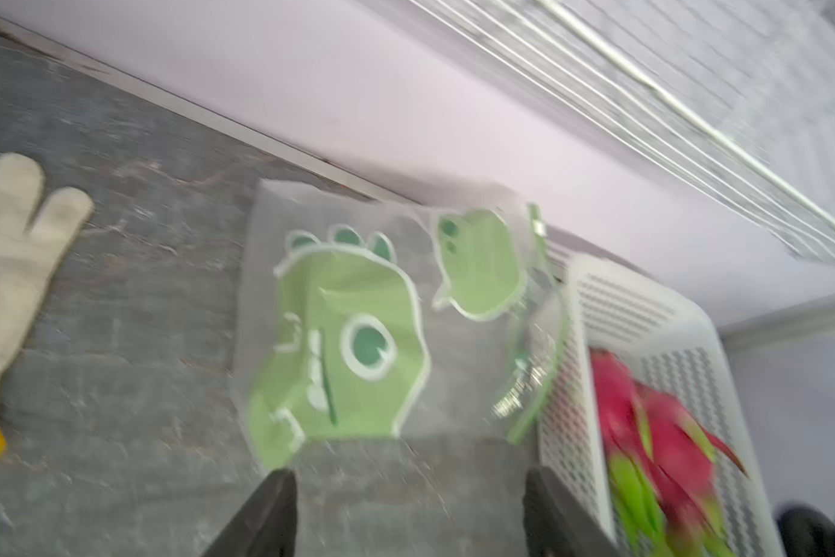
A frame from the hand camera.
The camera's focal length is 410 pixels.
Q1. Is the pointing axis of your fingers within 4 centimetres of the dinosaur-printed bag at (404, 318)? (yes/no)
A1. No.

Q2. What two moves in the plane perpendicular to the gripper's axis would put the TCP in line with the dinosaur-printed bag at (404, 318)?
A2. 0.1 centimetres right and 9.2 centimetres down.

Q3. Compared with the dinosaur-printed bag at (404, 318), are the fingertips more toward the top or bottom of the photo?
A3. Bottom.

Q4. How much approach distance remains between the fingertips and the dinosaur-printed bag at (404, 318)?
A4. 20.2 centimetres.

